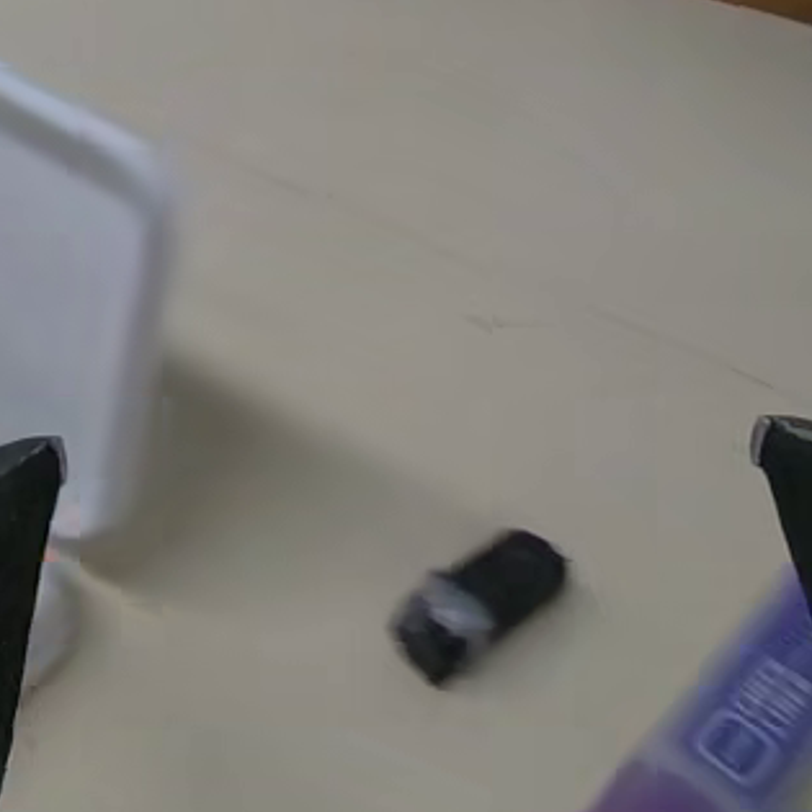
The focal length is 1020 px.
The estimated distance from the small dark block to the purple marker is 54 mm.
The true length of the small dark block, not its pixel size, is 42 mm.
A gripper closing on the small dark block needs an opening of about 19 mm.
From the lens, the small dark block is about 218 mm away.
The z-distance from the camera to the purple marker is 188 mm.
